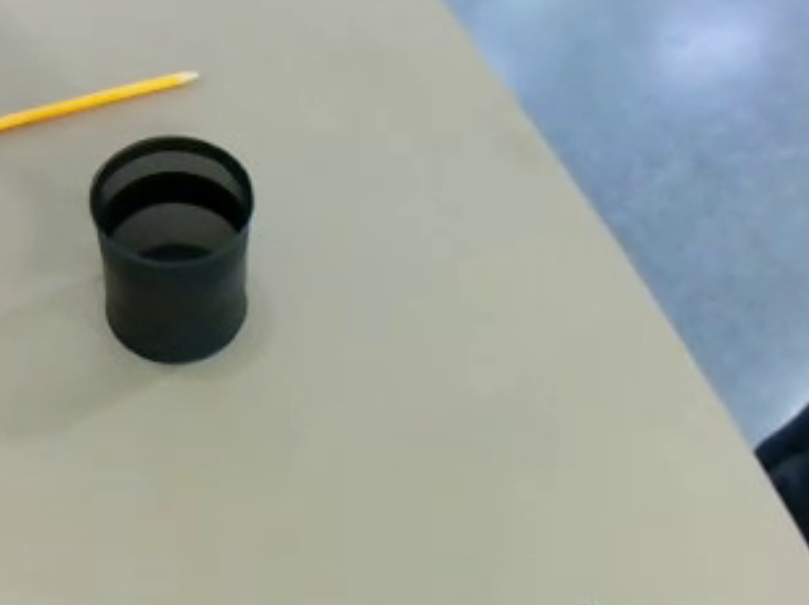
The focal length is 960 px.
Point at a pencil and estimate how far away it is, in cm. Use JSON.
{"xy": [183, 77], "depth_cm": 63.7}
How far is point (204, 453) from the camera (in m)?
0.51
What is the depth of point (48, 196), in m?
0.58
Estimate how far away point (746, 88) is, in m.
2.12
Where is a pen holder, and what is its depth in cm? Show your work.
Position in the image: (173, 199)
Edge pixels: (171, 138), (171, 363)
Size in pixels = 363 − 138 = 225 px
Actual size ≈ 12.3 cm
Distance from the camera = focal length × actual size ÷ size in pixels = 960 × 12.3 ÷ 225 = 52.5 cm
